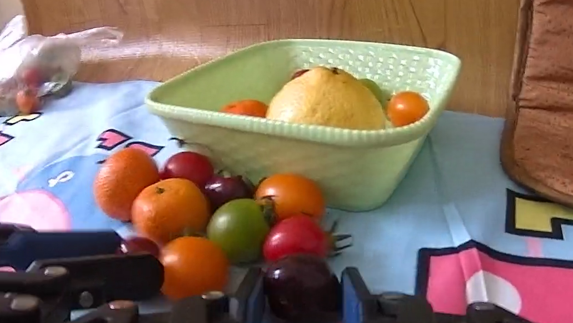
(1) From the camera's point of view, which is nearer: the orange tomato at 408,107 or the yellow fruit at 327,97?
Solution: The yellow fruit
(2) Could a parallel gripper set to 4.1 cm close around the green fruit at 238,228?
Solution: Yep
